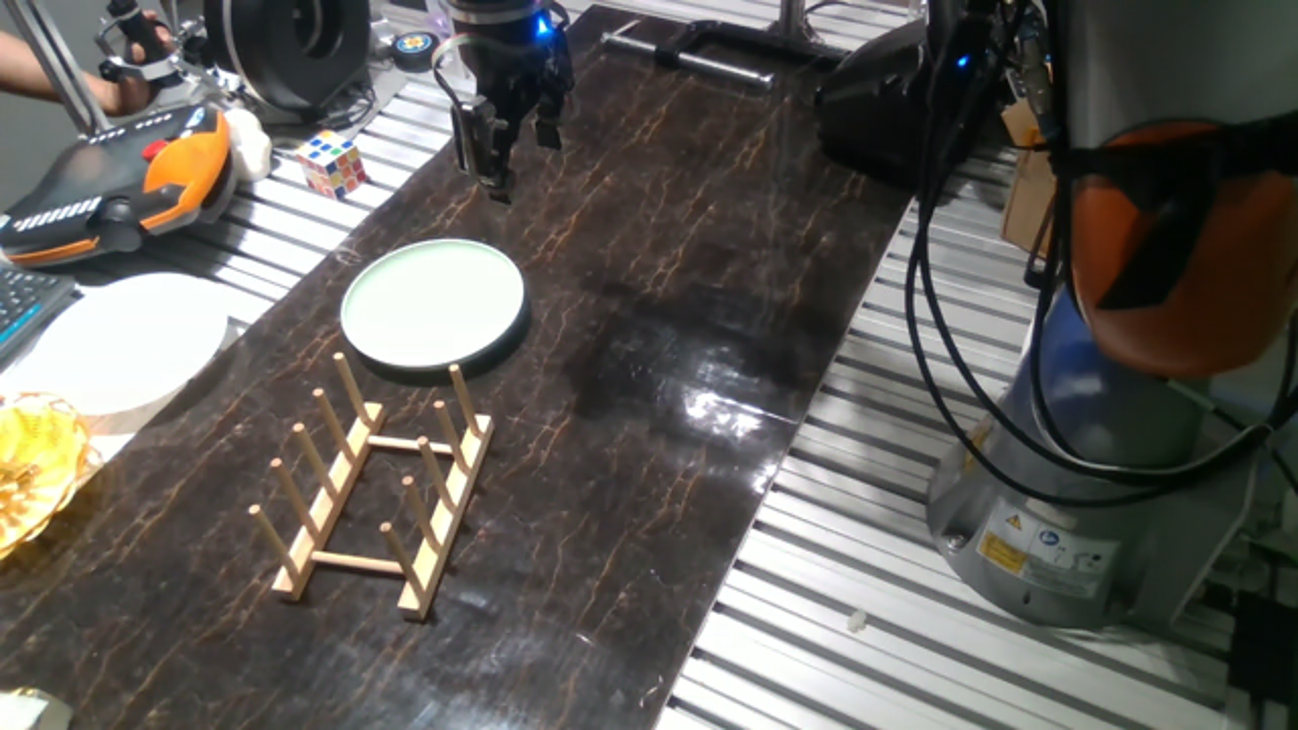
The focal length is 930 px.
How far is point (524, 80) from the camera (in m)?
0.757
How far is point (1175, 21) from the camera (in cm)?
43.6
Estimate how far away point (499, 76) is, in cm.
71.8
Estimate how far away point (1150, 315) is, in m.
0.487
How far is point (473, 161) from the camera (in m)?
0.749
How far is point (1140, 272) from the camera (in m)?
0.483
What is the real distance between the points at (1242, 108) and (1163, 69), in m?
0.039
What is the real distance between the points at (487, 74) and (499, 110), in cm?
3.2
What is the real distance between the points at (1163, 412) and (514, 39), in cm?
50.5
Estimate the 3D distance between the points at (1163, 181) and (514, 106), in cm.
47.6
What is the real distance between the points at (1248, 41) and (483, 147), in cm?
50.7
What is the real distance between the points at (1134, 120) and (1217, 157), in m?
0.042
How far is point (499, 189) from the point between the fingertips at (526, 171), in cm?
5.3
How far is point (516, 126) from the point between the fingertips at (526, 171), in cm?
7.5
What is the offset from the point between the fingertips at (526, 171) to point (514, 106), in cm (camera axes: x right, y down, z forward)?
0.1, -3.5, -8.2
